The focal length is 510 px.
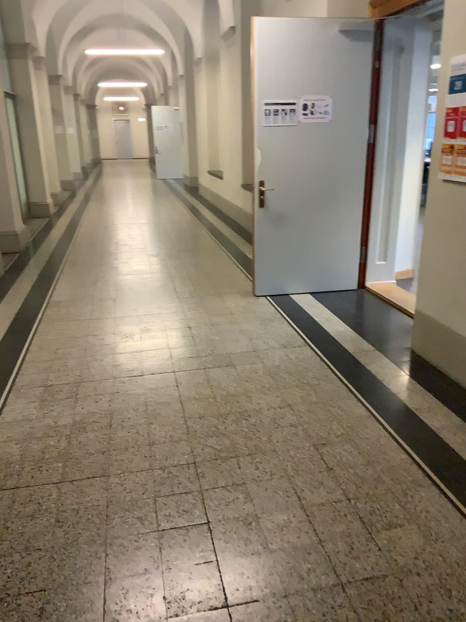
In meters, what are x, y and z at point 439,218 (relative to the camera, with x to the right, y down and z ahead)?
(1.30, -0.54, 3.23)

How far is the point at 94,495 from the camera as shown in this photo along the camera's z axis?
7.29ft

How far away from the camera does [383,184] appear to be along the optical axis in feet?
15.8

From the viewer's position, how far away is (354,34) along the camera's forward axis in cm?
429

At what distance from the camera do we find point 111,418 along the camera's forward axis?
9.30 feet

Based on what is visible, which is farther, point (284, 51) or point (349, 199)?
point (349, 199)

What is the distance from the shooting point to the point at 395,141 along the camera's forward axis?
4.68m

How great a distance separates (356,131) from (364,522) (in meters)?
3.51

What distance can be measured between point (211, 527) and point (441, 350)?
1961 mm

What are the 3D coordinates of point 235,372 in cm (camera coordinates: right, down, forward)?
(2, 44, 338)

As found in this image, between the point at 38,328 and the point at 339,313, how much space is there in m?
2.50

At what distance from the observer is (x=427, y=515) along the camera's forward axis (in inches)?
82.0

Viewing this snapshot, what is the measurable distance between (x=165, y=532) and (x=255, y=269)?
10.1 ft

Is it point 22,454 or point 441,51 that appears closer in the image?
point 22,454

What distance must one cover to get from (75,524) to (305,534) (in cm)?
91

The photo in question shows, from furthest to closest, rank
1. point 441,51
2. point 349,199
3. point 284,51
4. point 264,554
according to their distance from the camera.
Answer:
point 349,199 → point 284,51 → point 441,51 → point 264,554

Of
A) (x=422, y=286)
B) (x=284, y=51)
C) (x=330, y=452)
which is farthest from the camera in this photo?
(x=284, y=51)

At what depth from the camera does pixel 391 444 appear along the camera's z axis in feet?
8.37

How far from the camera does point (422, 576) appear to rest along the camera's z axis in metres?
1.80

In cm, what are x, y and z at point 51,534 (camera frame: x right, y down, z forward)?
(-71, 90, 201)

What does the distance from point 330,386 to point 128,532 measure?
1.57 m

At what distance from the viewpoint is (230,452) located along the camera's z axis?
8.28 feet

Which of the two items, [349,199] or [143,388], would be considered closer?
[143,388]
